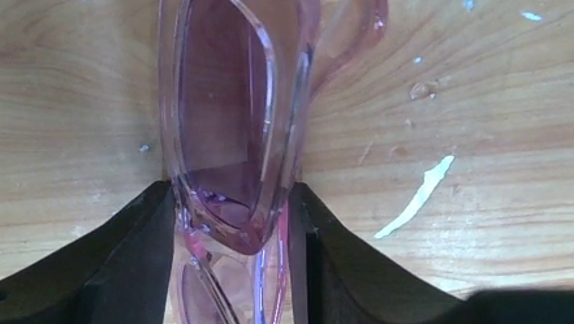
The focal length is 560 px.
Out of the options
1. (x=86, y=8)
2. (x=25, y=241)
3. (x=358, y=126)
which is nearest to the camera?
(x=86, y=8)

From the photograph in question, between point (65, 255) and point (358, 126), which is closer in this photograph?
point (65, 255)

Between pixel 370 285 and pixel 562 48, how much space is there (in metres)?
0.08

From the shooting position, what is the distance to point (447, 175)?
14.8cm

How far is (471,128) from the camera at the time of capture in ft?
0.45

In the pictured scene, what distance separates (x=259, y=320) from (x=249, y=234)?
1.12 inches

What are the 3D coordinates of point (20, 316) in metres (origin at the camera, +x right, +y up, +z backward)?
(-0.030, -0.017, -0.061)

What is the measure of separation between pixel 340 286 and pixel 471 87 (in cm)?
7.0

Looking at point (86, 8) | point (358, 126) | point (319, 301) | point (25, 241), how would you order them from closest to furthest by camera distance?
1. point (319, 301)
2. point (86, 8)
3. point (358, 126)
4. point (25, 241)

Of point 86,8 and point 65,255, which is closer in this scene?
point 65,255

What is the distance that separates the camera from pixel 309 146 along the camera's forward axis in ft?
0.47

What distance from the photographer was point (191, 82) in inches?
5.08

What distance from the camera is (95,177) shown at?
14.9 centimetres

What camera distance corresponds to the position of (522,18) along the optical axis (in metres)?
0.12

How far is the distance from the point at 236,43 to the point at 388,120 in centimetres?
4.2

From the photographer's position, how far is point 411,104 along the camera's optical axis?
0.13m

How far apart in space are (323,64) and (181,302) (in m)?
0.09

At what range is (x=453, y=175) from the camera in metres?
0.15

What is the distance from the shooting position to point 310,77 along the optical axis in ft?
0.42

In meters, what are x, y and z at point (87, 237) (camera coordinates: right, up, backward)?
(-0.037, -0.014, -0.103)

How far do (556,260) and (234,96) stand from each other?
108 millimetres

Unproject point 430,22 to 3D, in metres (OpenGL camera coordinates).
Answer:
(0.031, 0.030, -0.121)

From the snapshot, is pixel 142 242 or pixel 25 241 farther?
pixel 25 241
